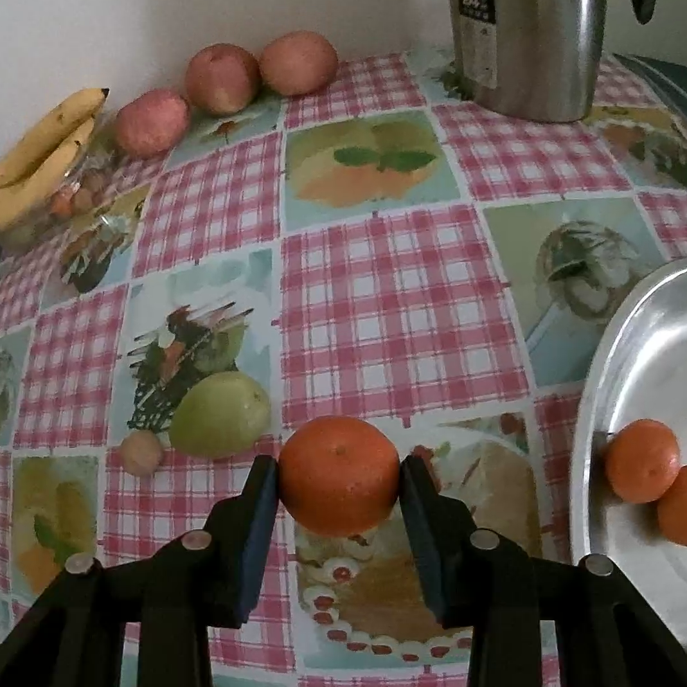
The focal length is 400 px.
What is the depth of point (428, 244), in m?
0.21
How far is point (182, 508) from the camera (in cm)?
18.7
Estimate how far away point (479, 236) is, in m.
0.20
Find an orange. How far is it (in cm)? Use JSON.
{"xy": [338, 474], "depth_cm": 10.9}
